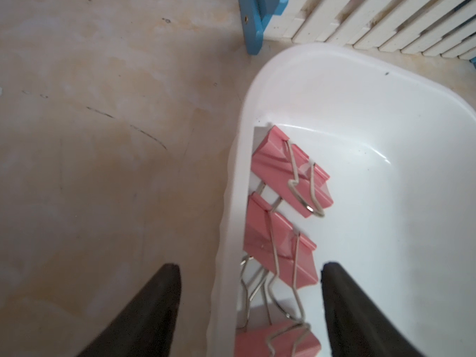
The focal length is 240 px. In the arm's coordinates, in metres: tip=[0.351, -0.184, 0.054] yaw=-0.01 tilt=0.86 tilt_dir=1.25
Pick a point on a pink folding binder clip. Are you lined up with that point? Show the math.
Pink folding binder clip: at (281, 245)
Spot straight below the gripper: (220, 263)
Error right in the image ~ 0.029 m
Error up in the image ~ 0.009 m
Image right, in the arm's axes = (cos(yaw), sin(yaw)) = (cos(-0.01), sin(-0.01)) = (1.000, -0.010)
Image up, in the arm's axes = (-sin(yaw), cos(yaw)) = (0.010, 1.000)
Move = error right * image right + error up * image up = 0.029 * (1.000, -0.010) + 0.009 * (0.010, 1.000) = (0.029, 0.009) m
Goal = tip + move = (0.351, -0.184) + (0.029, 0.009) = (0.380, -0.175) m
Distance to move = sqrt(0.029**2 + 0.009**2) = 0.030 m
Lined up (within 0.02 m)? 0.030 >= 0.02, so no
